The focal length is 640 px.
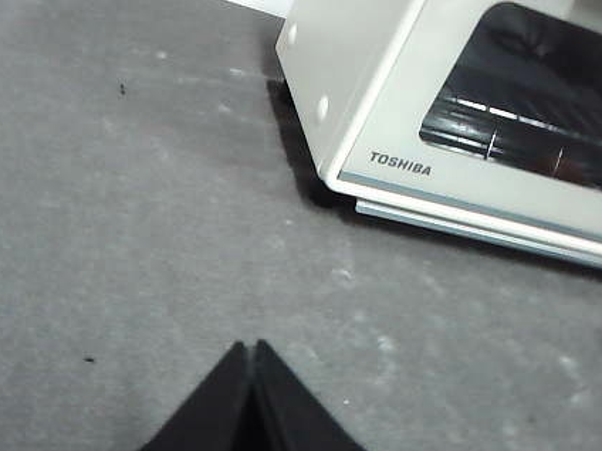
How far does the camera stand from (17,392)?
233mm

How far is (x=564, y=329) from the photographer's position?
0.418 meters

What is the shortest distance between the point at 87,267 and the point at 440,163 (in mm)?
215

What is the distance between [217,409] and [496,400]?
0.276 metres

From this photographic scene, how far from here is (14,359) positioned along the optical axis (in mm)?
242

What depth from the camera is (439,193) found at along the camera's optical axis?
1.337 ft

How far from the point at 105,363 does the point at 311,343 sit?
102 mm

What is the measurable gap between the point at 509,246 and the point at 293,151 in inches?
6.31

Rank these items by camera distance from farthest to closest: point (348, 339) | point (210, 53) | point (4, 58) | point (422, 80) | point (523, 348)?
point (210, 53), point (4, 58), point (523, 348), point (422, 80), point (348, 339)

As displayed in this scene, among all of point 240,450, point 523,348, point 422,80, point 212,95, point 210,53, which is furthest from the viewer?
point 210,53

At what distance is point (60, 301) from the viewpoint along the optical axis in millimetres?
274

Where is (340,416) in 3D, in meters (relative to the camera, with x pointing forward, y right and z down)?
(0.287, 0.017, 0.083)

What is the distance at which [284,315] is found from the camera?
0.324 meters

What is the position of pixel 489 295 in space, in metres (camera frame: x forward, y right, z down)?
(0.416, 0.117, 0.044)

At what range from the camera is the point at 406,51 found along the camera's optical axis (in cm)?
34.3

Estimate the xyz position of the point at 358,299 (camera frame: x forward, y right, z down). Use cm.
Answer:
(35.9, 3.1, 4.1)

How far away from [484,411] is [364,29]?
216 millimetres

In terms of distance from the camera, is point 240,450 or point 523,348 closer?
point 240,450

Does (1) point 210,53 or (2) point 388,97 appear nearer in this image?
(2) point 388,97

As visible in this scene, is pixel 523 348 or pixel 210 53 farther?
pixel 210 53

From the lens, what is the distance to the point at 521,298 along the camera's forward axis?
1.406ft

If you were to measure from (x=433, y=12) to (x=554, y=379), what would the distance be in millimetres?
210

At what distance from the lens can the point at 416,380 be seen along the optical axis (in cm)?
32.6
